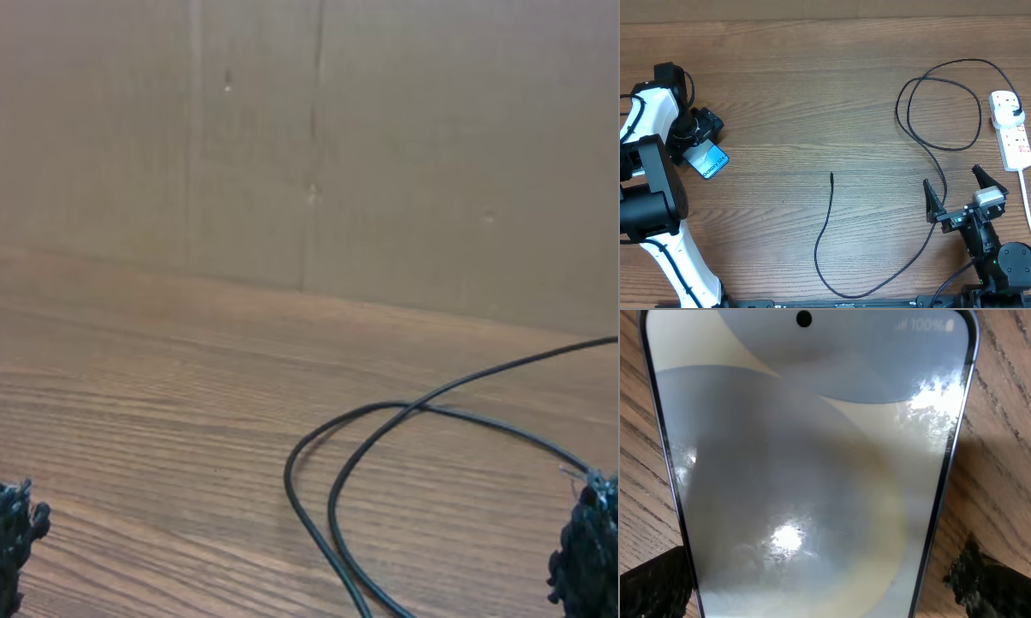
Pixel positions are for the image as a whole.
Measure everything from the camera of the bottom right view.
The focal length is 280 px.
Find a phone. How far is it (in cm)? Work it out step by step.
Location: (804, 464)
Endpoints: (667, 463), (950, 463)
Apparent size = 950 − 667 = 283 px
True size ≈ 7.4 cm
Depth = focal length × true size / apparent size = 280 × 7.4 / 283 = 7.3 cm
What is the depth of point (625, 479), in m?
0.087
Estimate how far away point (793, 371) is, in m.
0.062
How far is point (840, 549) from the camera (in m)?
0.081
